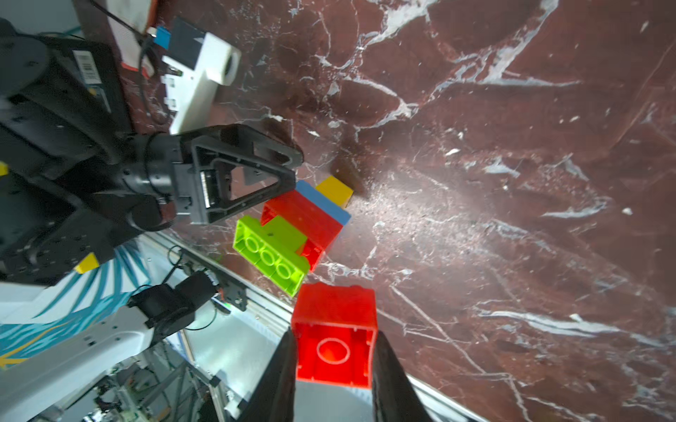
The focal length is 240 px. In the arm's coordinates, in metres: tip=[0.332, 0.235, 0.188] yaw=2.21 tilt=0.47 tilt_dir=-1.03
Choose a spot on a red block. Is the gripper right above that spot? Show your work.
Red block: at (334, 320)
Where the gripper would land: (334, 342)
Offset right in the picture: about 0.001 m
Offset up in the picture: about 0.014 m
Picture right, in the arm's axes = (cos(yaw), sin(yaw)) = (cos(2.21), sin(2.21)) = (-0.597, 0.803)
Picture up, in the arm's axes = (-sin(yaw), cos(yaw)) = (-0.803, -0.597)
Move = offset right * picture right + offset up * picture up = 0.001 * (-0.597, 0.803) + 0.014 * (-0.803, -0.597) = (-0.012, -0.008) m
New position = tip + move = (0.332, 0.235) + (-0.012, -0.008) = (0.320, 0.227) m
Length of the move = sqrt((-0.012)^2 + (-0.008)^2) = 0.014 m
Lined up (within 0.02 m)? 0.014 < 0.02, so yes
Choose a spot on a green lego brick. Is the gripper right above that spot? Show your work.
Green lego brick: at (268, 243)
Where the gripper would land: (334, 342)
Offset right in the picture: about -0.080 m
Offset up in the picture: about -0.009 m (measured parallel to the ground, though from here the point appears above the landing spot)
Picture right, in the arm's axes = (cos(yaw), sin(yaw)) = (cos(2.21), sin(2.21)) = (-0.597, 0.803)
Picture up, in the arm's axes = (-sin(yaw), cos(yaw)) = (-0.803, -0.597)
Move = offset right * picture right + offset up * picture up = -0.080 * (-0.597, 0.803) + (-0.009) * (-0.803, -0.597) = (0.055, -0.059) m
New position = tip + move = (0.332, 0.235) + (0.055, -0.059) = (0.387, 0.176) m
Length of the move = sqrt(0.055^2 + (-0.059)^2) = 0.081 m
Lined up (within 0.02 m)? 0.081 >= 0.02, so no
